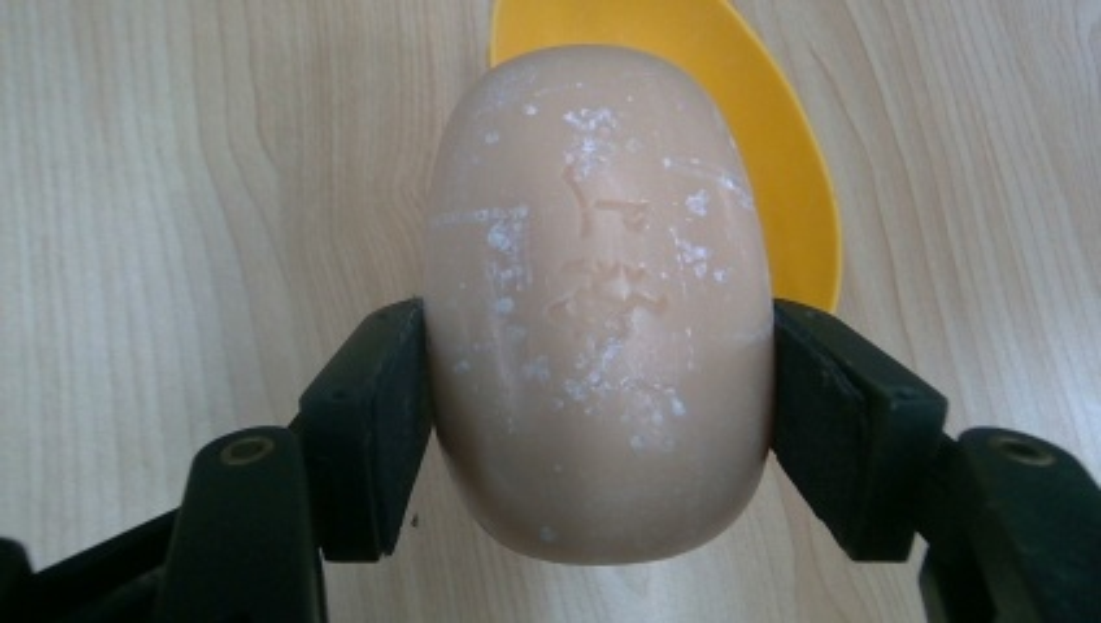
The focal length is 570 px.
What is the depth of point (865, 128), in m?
0.21
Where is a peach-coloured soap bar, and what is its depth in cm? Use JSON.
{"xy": [598, 297], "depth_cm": 7.4}
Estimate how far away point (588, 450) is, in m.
0.07
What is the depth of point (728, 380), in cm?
7.8
